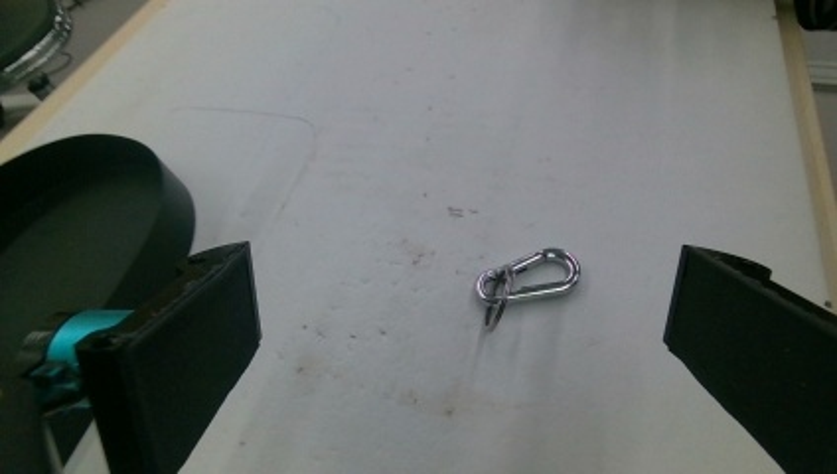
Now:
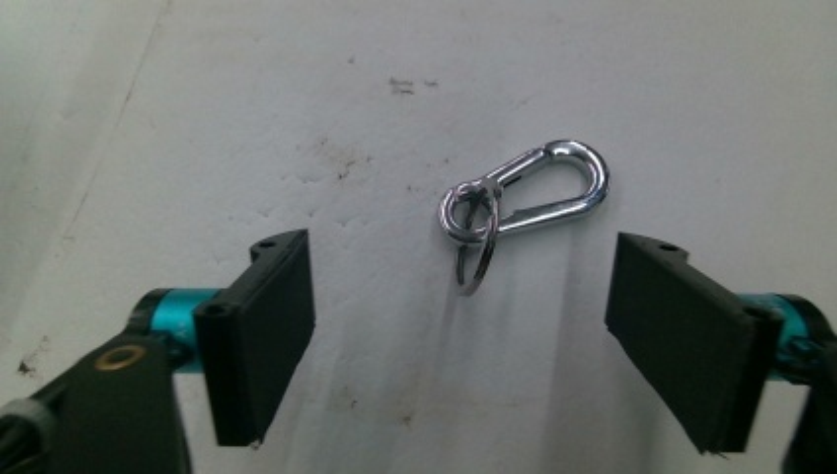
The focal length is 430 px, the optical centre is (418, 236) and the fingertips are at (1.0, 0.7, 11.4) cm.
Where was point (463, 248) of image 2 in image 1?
[490, 308]
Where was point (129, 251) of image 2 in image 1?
[275, 299]
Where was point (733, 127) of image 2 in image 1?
[658, 247]
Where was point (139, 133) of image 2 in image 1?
[288, 228]
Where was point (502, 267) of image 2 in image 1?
[513, 321]
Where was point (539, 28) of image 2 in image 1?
[541, 183]
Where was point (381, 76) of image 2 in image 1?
[443, 205]
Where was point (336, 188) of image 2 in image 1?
[411, 269]
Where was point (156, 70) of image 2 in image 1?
[302, 192]
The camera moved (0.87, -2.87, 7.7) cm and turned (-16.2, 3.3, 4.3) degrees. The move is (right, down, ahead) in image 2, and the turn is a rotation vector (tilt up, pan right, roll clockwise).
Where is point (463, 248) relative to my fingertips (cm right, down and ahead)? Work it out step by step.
In image 1: (490, 308)
Lens distortion: small
Corrected for the turn = (490, 308) rotated by (16.2, -3.3, -4.3) degrees = (465, 181)
Shift in y = 181 - 248 = -67 px
Pixels from centre = 181 - 236 = -55 px
Depth = (focal length * move down - pixels from centre * move ahead) / shift = (430 * (-2.87) - (-55) * 7.7) / (-67) = (-1234.1 - (-423.5)) / (-67) = -810.6 / (-67) = 12.1 cm
Right of the camera = (x - centre x) * depth / focal length = (463 - 418) * 12.1 / 430 = 1.3 cm
Down from the camera = (y - centre y) * depth / focal length = (248 - 236) * 12.1 / 430 = 0.3 cm
From the fingertips = (right, down, depth) - fingertips = (1.3, 0.3, 12.1) - (1.0, 0.7, 11.4) = (0.3, -0.4, 0.7) cm
If I closed now, would that point be between the fingertips? maybe
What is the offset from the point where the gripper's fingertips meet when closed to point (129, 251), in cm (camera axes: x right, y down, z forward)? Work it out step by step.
In image 1: (275, 299)
Lens distortion: small
Corrected for the turn = (275, 299) rotated by (16.2, -3.3, -4.3) degrees = (248, 188)
Shift in x = 248 - 129 = 119 px
Pixels from centre = 248 - 418 = -170 px
Depth = (focal length * move right - pixels from centre * move ahead) / shift = (430 * 0.87 - (-170) * 7.7) / 119 = (374.1 - (-1309)) / 119 = 1683.1 / 119 = 14.1 cm
Right of the camera = (x - centre x) * depth / focal length = (129 - 418) * 14.1 / 430 = -9.5 cm
Down from the camera = (y - centre y) * depth / focal length = (251 - 236) * 14.1 / 430 = 0.5 cm
From the fingertips = (right, down, depth) - fingertips = (-9.5, 0.5, 14.1) - (1.0, 0.7, 11.4) = (-10.5, -0.2, 2.7) cm
If I closed now, would that point be between the fingertips? no
